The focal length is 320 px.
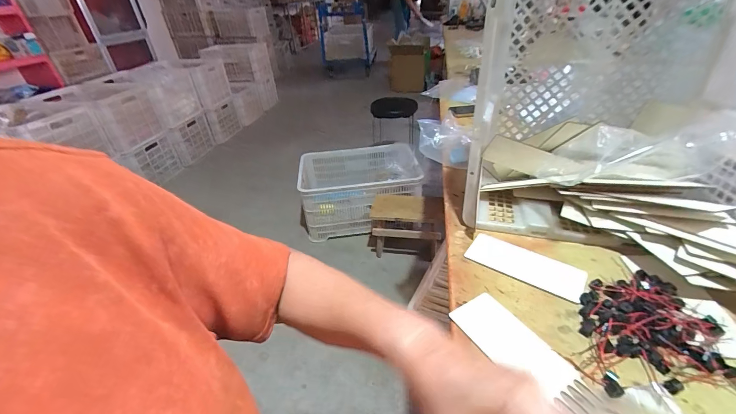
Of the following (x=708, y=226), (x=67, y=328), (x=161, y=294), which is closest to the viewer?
(x=67, y=328)

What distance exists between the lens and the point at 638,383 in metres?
0.312

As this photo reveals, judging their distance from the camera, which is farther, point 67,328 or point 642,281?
point 642,281

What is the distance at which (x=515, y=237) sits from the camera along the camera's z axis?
19.63 inches

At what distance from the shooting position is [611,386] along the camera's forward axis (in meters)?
0.308

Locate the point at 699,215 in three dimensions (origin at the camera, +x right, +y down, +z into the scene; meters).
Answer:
(0.425, 0.011, 0.406)

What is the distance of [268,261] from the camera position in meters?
0.333

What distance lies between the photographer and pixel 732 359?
0.323 m

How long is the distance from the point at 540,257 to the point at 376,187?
1061 millimetres

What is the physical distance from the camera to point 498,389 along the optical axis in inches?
7.45

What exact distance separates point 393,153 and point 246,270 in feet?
4.833

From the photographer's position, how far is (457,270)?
0.451m

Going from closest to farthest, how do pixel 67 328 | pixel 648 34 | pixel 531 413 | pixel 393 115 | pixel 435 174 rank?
pixel 67 328
pixel 531 413
pixel 648 34
pixel 393 115
pixel 435 174

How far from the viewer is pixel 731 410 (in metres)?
0.291

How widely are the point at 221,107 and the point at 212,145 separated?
0.309 meters

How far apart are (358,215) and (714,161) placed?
4.230 ft

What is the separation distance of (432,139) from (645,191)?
37.9 centimetres

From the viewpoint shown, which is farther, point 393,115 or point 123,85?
point 123,85

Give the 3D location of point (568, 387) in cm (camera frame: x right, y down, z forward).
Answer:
(19.8, 17.8, 31.2)

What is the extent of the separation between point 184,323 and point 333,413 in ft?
3.024

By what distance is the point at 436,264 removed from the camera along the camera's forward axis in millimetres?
1177

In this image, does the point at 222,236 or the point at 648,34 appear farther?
the point at 648,34

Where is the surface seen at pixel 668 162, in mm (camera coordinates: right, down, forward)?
(465, -69, 490)
